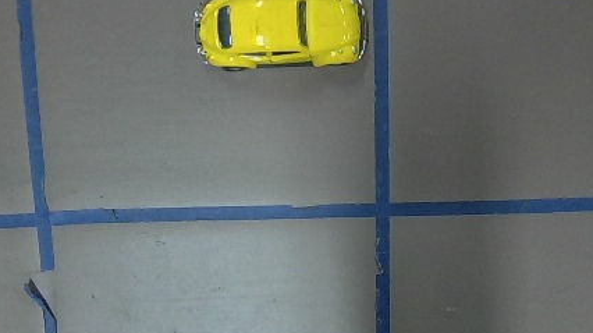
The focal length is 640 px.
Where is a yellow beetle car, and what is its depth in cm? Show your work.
Position in the image: (241, 29)
Edge pixels: (195, 34), (366, 25)
Apparent size = √((366 − 195)² + (34 − 25)²) = 171 px
True size ≈ 11.3 cm
Depth = focal length × true size / apparent size = 640 × 11.3 / 171 = 42.3 cm
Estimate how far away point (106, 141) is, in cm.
45.2
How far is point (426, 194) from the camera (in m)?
0.460
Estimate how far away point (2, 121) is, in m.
0.448
